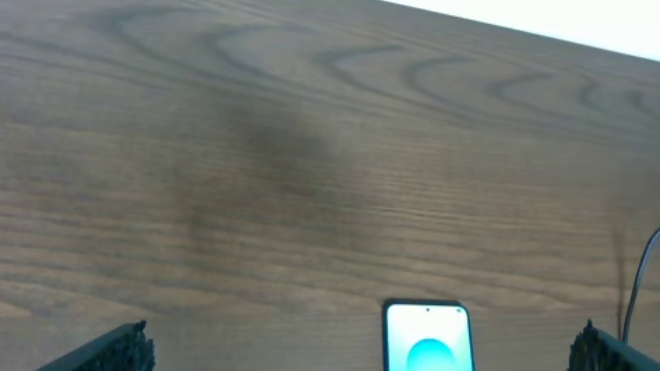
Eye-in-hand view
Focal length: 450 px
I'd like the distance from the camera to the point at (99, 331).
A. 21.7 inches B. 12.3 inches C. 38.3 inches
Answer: B
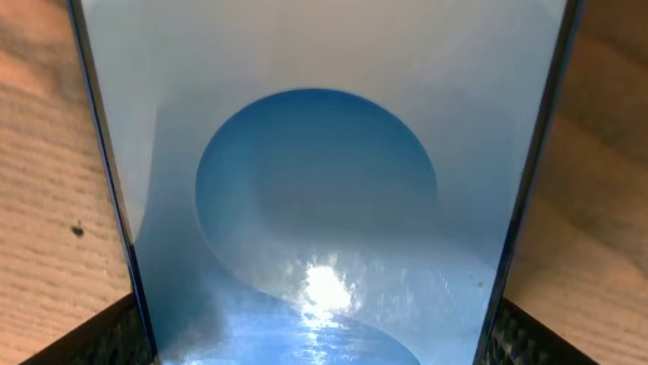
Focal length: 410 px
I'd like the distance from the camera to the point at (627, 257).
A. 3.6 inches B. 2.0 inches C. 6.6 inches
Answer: A
